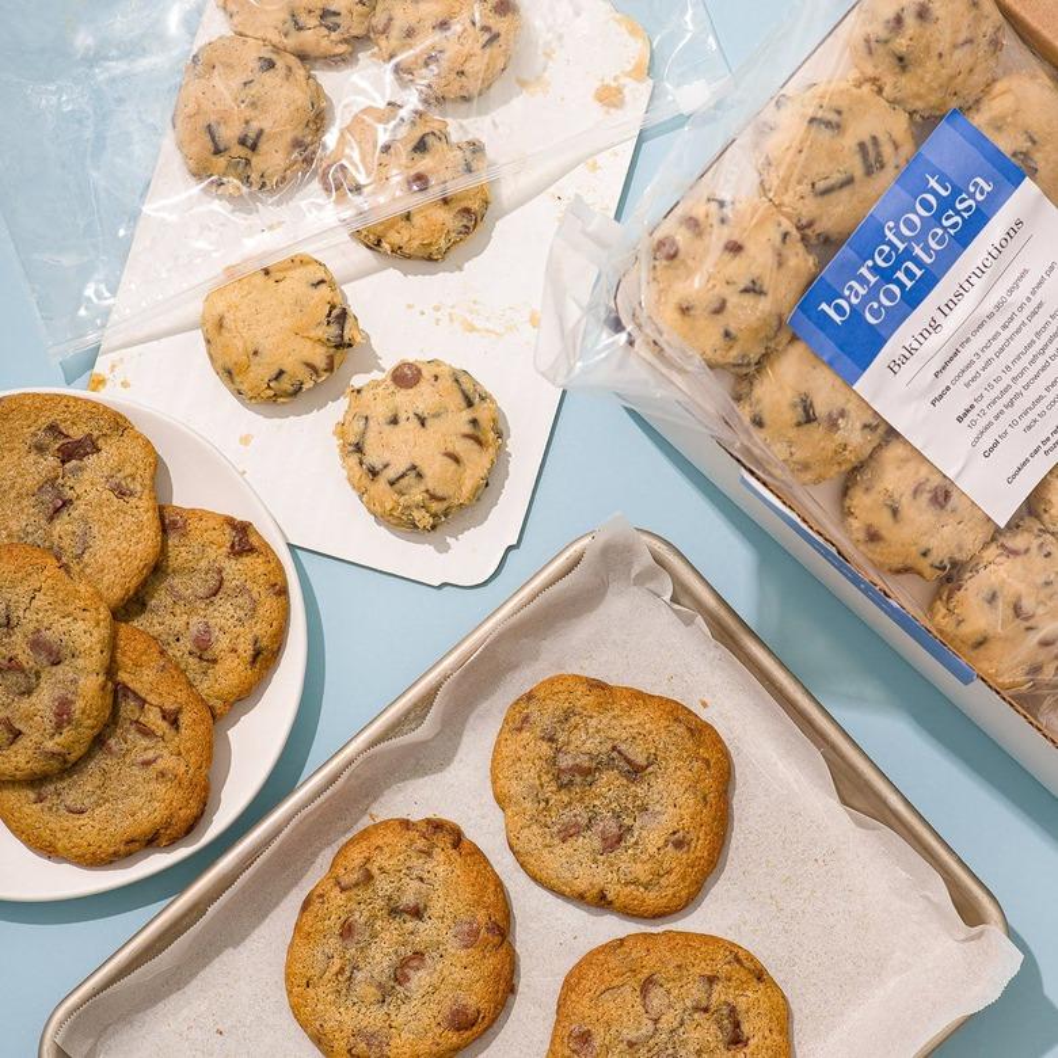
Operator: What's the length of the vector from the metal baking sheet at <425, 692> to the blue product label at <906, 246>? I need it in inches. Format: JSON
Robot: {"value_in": 9.6}
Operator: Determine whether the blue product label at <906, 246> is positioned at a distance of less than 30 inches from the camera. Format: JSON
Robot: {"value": true}
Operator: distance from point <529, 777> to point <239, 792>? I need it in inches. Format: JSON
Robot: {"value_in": 4.3}
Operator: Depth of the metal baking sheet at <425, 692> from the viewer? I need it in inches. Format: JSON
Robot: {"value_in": 27.9}
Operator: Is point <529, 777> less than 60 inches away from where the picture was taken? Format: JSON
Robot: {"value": true}
